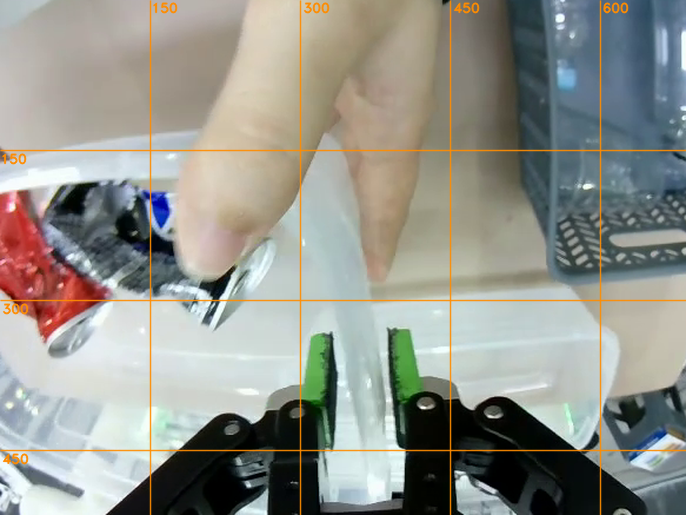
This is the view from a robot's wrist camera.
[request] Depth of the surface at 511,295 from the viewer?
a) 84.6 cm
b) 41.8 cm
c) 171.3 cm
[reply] b)
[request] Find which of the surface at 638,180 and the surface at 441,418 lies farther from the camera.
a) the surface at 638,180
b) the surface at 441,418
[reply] a)
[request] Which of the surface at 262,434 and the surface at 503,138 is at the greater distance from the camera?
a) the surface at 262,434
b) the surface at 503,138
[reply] b)
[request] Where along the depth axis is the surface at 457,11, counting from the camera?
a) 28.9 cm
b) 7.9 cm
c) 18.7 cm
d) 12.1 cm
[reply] a)
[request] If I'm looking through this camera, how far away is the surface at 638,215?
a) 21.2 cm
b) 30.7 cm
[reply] b)
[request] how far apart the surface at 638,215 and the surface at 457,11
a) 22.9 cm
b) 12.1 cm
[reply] a)
